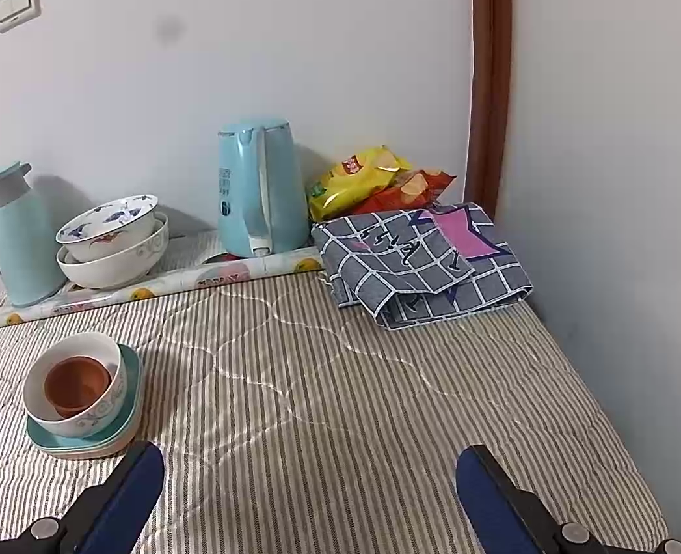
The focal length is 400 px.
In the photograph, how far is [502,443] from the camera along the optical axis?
0.352m

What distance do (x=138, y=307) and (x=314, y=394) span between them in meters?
0.306

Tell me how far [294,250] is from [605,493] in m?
0.509

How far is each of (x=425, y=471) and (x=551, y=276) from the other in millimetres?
457

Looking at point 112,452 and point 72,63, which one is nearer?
point 112,452

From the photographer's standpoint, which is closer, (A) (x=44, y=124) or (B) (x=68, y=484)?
(B) (x=68, y=484)

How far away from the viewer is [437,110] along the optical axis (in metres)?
0.711

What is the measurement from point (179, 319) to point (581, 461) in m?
0.520

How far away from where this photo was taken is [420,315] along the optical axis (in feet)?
1.644

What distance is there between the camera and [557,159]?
56.7cm

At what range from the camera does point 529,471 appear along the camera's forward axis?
0.323 m

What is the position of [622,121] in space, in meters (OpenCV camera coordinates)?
(0.374, -0.222, 0.407)

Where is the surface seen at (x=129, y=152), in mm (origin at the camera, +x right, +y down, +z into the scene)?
(-362, -232, 613)

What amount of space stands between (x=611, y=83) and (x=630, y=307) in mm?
308

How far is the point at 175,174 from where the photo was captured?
2.156ft

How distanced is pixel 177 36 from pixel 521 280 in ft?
2.119

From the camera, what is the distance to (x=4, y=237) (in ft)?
1.567

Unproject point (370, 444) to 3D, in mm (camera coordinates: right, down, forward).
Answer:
(30, 158, 359)

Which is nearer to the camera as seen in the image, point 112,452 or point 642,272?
point 112,452

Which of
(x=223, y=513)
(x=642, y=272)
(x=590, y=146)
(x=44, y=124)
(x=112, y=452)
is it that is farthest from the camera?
(x=44, y=124)

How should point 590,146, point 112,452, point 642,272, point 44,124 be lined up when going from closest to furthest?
point 112,452, point 642,272, point 590,146, point 44,124

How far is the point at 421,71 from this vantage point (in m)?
0.664

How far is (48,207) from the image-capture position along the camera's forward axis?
23.87 inches
